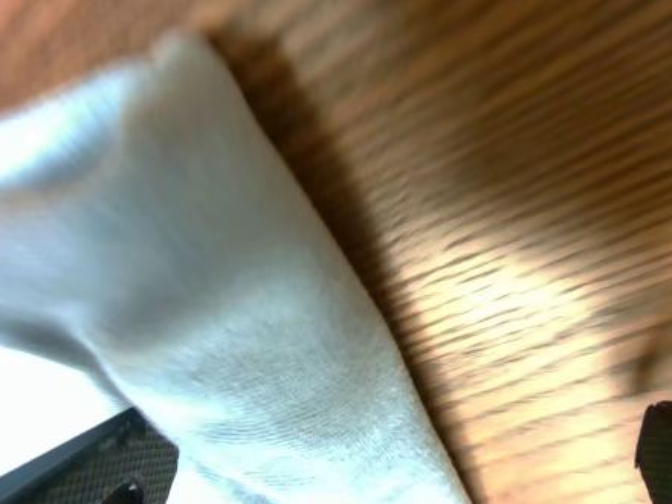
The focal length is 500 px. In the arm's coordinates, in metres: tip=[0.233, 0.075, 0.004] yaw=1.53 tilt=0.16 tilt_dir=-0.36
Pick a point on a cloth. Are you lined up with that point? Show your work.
Cloth: at (132, 254)
Going straight down, the gripper lands at: (409, 395)
Gap right in the picture ≈ -0.048 m
Gap up in the picture ≈ 0.033 m
Picture right, in the arm's axes = (cos(yaw), sin(yaw)) = (cos(1.53), sin(1.53)) = (0.041, 0.999)
Picture up, in the arm's axes = (-sin(yaw), cos(yaw)) = (-0.999, 0.041)
Move = gap right × picture right + gap up × picture up = -0.048 × (0.041, 0.999) + 0.033 × (-0.999, 0.041) = (-0.035, -0.047) m
New position = tip + move = (0.233, 0.075) + (-0.035, -0.047) = (0.198, 0.028) m
Length of the move = √((-0.035)² + (-0.047)²) = 0.059 m
Lined up (within 0.02 m)? 0.059 ≥ 0.02, so no
